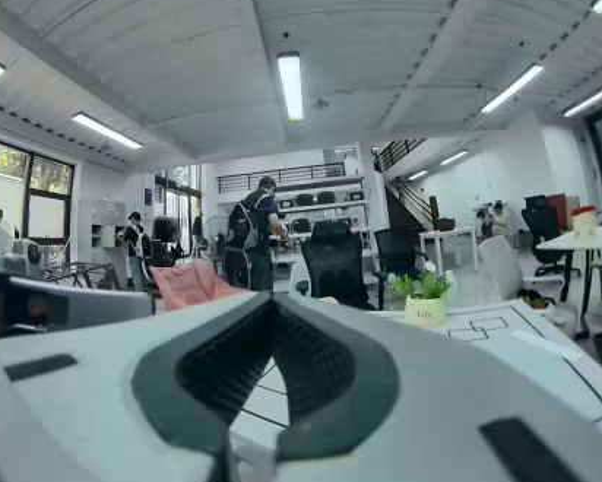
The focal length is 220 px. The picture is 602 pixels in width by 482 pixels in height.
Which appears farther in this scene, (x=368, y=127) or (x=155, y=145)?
(x=368, y=127)

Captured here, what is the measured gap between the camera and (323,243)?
6.117ft

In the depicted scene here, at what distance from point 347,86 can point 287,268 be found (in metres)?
3.030

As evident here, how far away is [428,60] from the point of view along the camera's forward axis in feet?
5.990

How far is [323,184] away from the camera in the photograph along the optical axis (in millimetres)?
3584

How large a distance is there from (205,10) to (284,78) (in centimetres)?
91.2

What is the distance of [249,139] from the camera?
3.540 metres

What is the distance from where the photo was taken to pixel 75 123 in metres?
1.955

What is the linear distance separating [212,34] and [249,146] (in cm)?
241.6

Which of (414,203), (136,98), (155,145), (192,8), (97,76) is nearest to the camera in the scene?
(192,8)

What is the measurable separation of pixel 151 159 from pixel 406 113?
492.8 centimetres

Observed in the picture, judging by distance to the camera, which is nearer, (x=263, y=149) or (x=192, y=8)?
(x=192, y=8)

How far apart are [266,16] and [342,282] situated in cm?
232.6

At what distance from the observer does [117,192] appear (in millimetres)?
3416

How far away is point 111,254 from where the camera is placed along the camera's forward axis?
3.320m

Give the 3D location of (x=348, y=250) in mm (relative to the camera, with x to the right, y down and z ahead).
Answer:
(391, 84, 1849)

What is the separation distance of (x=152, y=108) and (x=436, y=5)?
3462mm

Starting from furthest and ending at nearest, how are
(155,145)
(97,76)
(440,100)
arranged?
(155,145) → (440,100) → (97,76)

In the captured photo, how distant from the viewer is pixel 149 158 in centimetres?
360.4

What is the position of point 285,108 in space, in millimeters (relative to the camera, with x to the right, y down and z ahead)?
(-186, -1789, 2641)

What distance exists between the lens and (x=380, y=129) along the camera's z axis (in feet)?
12.167

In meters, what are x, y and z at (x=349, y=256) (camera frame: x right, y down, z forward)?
(0.401, 0.132, 1.845)

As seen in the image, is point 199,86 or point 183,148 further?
point 183,148
